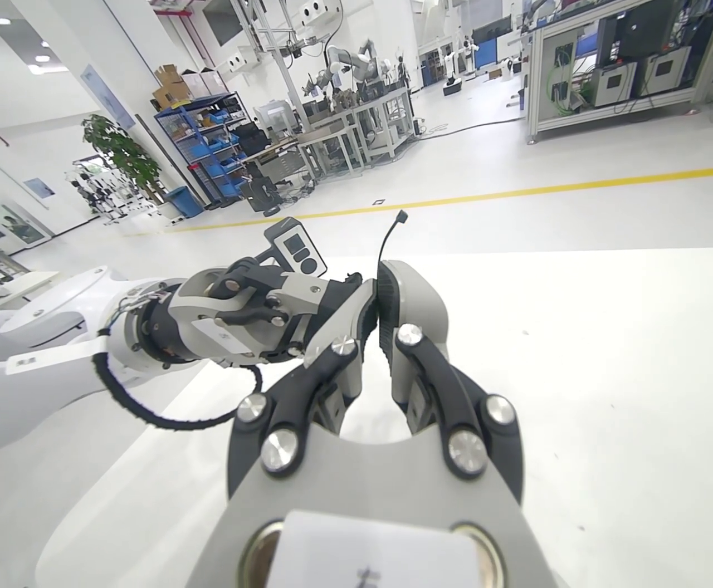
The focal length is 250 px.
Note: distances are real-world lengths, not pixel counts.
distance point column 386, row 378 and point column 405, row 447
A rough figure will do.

30 cm.

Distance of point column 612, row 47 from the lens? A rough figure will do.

212 cm.

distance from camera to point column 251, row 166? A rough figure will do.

376 cm.

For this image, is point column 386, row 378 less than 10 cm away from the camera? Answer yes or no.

No.

